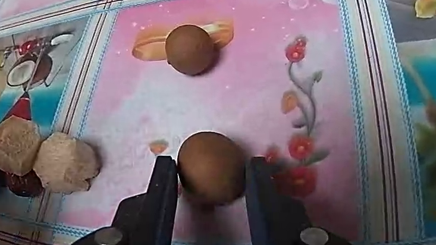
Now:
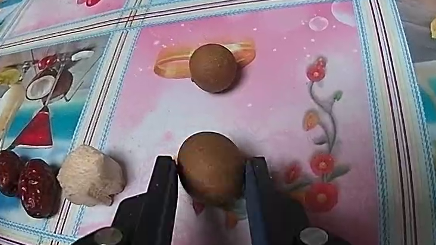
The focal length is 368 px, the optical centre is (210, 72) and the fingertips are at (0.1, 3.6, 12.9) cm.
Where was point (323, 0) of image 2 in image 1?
out of view
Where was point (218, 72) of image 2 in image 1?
[194, 53]
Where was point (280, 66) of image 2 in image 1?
[258, 46]
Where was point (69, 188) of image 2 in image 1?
[46, 175]
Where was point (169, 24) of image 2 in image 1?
[148, 4]
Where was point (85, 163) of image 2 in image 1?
[59, 148]
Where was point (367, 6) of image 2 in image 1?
out of view
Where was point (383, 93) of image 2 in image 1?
[365, 74]
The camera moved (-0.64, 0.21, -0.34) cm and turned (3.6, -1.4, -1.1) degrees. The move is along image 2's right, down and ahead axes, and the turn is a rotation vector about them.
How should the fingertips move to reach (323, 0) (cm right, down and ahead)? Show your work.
Match in image 1: out of view, so can't triangulate
Depth ~ 18.8 cm
Right of the camera ~ 6.1 cm
Down from the camera ~ -3.8 cm
From the fingertips = (right, down, depth) - fingertips = (6.1, -3.8, 18.8) - (0.1, 3.6, 12.9) = (6.0, -7.4, 5.9) cm
Between the fingers? no
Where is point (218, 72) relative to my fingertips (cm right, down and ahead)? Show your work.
Match in image 1: (194, 53)
Lens distortion: small
With the camera's turn undone = (194, 53) rotated by (-3.6, 1.4, 1.1) degrees = (203, 76)
Shift in x = 203 - 218 = -15 px
Pixels from centre = 203 - 210 = -7 px
Depth = (focal length * move right - pixels from centre * move ahead) / shift = (368 * (-0.64) - (-7) * (-0.34)) / (-15) = (-235.52 - 2.38) / (-15) = -237.9 / (-15) = 15.9 cm
Right of the camera = (x - centre x) * depth / focal length = (218 - 210) * 15.9 / 368 = 0.3 cm
Down from the camera = (y - centre y) * depth / focal length = (72 - 72) * 15.9 / 368 = 0.0 cm
From the fingertips = (right, down, depth) - fingertips = (0.3, 0.0, 15.9) - (0.1, 3.6, 12.9) = (0.2, -3.6, 3.0) cm
Between the fingers? no
